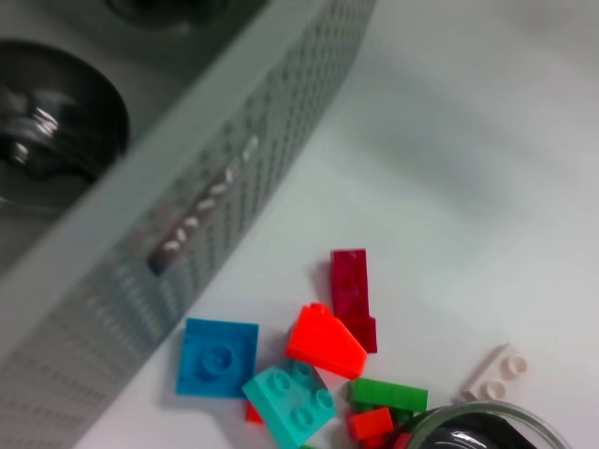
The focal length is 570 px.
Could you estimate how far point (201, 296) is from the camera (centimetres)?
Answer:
about 25.9cm
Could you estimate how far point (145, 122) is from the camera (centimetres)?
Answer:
about 28.6cm
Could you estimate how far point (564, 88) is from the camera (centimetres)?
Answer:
about 32.6cm
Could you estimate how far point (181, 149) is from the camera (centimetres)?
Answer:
about 11.3cm
